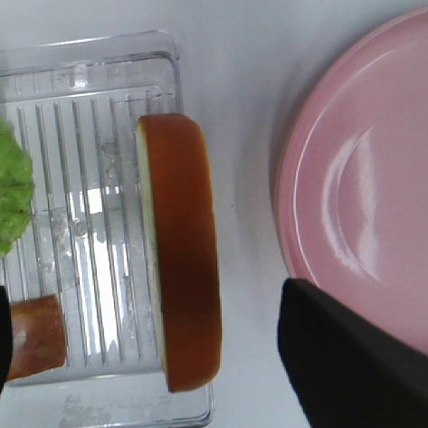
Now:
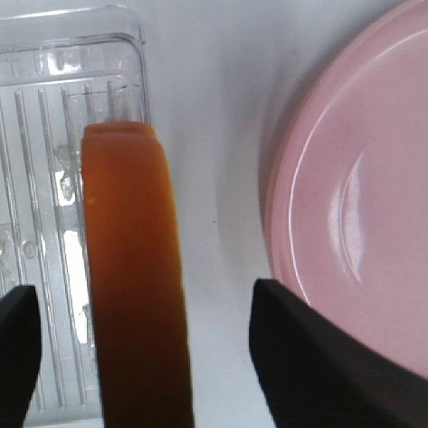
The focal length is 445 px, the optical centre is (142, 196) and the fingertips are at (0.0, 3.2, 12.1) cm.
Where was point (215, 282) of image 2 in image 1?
[234, 256]
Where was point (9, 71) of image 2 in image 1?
[68, 84]
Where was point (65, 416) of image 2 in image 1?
[107, 372]
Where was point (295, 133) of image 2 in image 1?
[297, 131]
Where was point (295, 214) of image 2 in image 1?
[299, 199]
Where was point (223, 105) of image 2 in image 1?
[240, 109]
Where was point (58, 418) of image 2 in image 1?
[101, 374]
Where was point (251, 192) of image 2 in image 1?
[262, 180]
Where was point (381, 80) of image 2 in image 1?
[368, 87]
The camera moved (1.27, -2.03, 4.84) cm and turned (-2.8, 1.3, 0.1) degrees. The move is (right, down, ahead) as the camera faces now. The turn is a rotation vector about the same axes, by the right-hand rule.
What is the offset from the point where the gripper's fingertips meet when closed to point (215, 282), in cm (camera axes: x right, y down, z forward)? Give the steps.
Match in image 1: (234, 256)
Lens distortion: small
Without the rotation = (234, 256) rotated by (2.8, -1.3, -0.1) degrees = (223, 234)
Disparity in y = 234 − 282 = -48 px
Pixels from centre = 234 − 196 = 38 px
Depth = (focal length × move down − pixels from centre × move ahead) / disparity = (445 × (-2.03) − 38 × 4.84) / (-48) = (-903.35 − 183.92) / (-48) = -1087.27 / (-48) = 22.7 cm
Right of the camera = (x − centre x) × depth / focal length = (215 − 142) × 22.7 / 445 = 3.7 cm
Down from the camera = (y − centre y) × depth / focal length = (282 − 196) × 22.7 / 445 = 4.4 cm
Offset = (right, down, depth) − fingertips = (3.7, 4.4, 22.7) − (0.0, 3.2, 12.1) = (3.7, 1.2, 10.6) cm
If I closed now, would that point be between the fingertips? no
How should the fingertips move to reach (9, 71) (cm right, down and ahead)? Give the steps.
Match in image 1: (68, 84)
Lens distortion: small
Without the rotation = (68, 84) rotated by (2.8, -1.3, -0.1) degrees = (56, 60)
Disparity in x = 56 − 9 = 47 px
Pixels from centre = 56 − 142 = -86 px
Depth = (focal length × move right − pixels from centre × move ahead) / disparity = (445 × 1.27 − (-86) × 4.84) / 47 = (565.15 − (-416.24)) / 47 = 981.39 / 47 = 20.9 cm
Right of the camera = (x − centre x) × depth / focal length = (9 − 142) × 20.9 / 445 = -6.2 cm
Down from the camera = (y − centre y) × depth / focal length = (71 − 196) × 20.9 / 445 = -5.9 cm
Offset = (right, down, depth) − fingertips = (-6.2, -5.9, 20.9) − (0.0, 3.2, 12.1) = (-6.2, -9.1, 8.8) cm
If I closed now, would that point be between the fingertips? no
